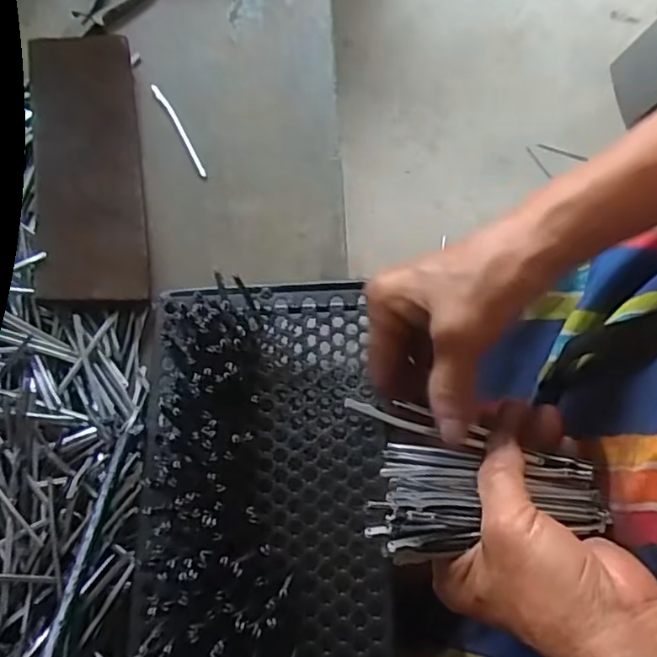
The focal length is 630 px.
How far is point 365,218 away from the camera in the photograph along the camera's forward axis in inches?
42.24

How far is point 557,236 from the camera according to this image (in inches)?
11.82

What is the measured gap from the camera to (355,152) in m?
1.131

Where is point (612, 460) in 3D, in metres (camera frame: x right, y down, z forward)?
(0.142, 0.066, 0.313)

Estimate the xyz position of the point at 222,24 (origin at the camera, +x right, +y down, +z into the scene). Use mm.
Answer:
(-99, -285, 587)

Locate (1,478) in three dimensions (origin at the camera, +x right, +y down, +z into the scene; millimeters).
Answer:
(-211, 97, 405)

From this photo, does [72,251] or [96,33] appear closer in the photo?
[72,251]

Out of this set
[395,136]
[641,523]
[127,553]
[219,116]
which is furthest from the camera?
[395,136]

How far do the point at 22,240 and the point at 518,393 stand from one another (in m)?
0.397

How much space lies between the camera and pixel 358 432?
371mm

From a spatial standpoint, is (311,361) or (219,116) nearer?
(311,361)

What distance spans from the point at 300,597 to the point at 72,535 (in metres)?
0.161

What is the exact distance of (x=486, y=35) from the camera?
1215 mm

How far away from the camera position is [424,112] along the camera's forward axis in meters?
1.153

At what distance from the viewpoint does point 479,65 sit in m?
1.194

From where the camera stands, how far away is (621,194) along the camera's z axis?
302 millimetres

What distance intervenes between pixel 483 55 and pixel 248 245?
0.898 m

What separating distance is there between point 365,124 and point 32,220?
0.757 metres

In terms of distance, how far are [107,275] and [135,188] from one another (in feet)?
0.278

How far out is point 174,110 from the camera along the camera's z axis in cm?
55.8

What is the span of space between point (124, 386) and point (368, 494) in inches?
8.38

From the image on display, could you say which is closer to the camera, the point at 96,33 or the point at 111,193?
the point at 111,193

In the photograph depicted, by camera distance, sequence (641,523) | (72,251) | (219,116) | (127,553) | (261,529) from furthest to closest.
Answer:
1. (219,116)
2. (72,251)
3. (127,553)
4. (261,529)
5. (641,523)
